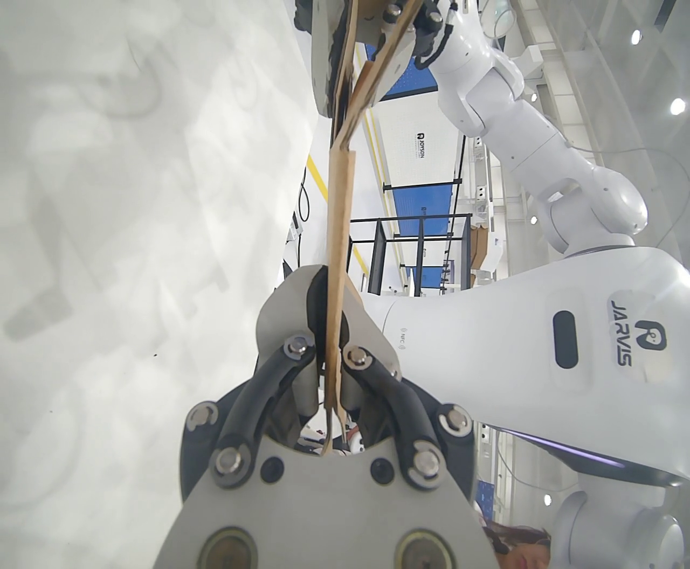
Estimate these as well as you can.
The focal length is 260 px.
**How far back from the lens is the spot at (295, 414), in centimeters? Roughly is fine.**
9

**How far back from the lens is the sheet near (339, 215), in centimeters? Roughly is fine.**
9

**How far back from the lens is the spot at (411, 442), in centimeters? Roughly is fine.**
6

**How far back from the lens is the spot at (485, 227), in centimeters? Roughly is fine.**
185

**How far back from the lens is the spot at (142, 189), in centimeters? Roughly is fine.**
22

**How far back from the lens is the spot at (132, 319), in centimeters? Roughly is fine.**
21

